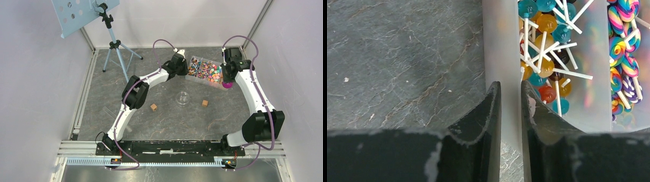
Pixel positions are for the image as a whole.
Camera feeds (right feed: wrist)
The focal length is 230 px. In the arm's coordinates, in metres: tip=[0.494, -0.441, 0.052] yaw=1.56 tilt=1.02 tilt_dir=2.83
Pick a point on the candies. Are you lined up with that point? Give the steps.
Candies: at (546, 9)
Going straight down, the gripper lands at: (493, 84)
Offset right in the picture ≈ 0.024 m
Offset up in the picture ≈ 0.052 m
Picture right, in the arm's axes = (cos(yaw), sin(yaw)) = (cos(1.56), sin(1.56)) = (0.011, 1.000)
Picture up, in the arm's axes = (-sin(yaw), cos(yaw)) = (-1.000, 0.011)
Move = offset right × picture right + offset up × picture up = 0.024 × (0.011, 1.000) + 0.052 × (-1.000, 0.011) = (-0.052, 0.025) m
Target = tip + move = (0.494, -0.441) + (-0.052, 0.025) = (0.442, -0.416) m
Distance to move = √((-0.052)² + 0.025²) = 0.058 m
Lined up (within 0.02 m)? 0.058 ≥ 0.02, so no
